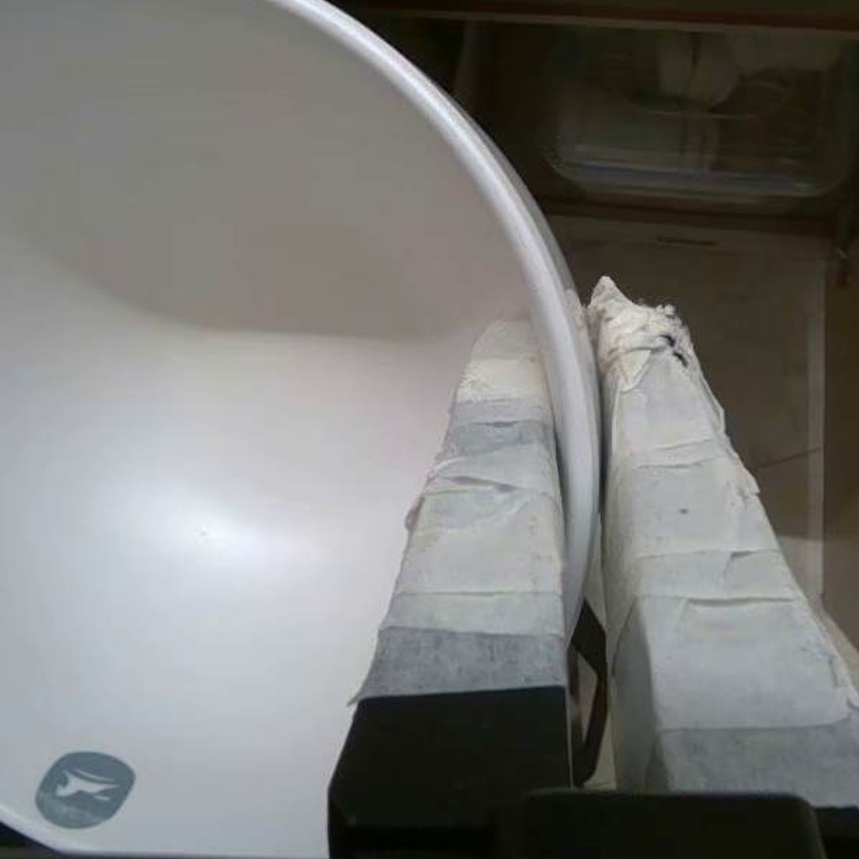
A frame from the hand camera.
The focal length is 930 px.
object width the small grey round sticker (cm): 1.2
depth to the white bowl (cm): 15.6
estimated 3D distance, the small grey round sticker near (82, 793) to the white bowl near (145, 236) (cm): 8.7
